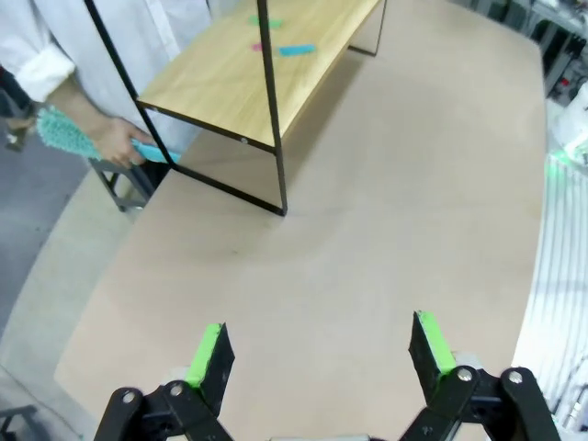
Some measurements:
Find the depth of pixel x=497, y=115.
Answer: 55.3 cm
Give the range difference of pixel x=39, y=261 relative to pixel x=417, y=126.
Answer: 83.6 cm
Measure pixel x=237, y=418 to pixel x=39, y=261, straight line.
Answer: 163.2 cm
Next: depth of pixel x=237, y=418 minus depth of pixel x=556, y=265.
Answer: -21.2 cm
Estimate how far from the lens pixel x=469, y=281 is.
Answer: 43.1 cm
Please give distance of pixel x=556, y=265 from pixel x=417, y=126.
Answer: 45.0 cm
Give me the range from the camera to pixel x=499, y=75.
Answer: 60.2 cm
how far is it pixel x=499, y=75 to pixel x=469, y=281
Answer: 49.8 cm
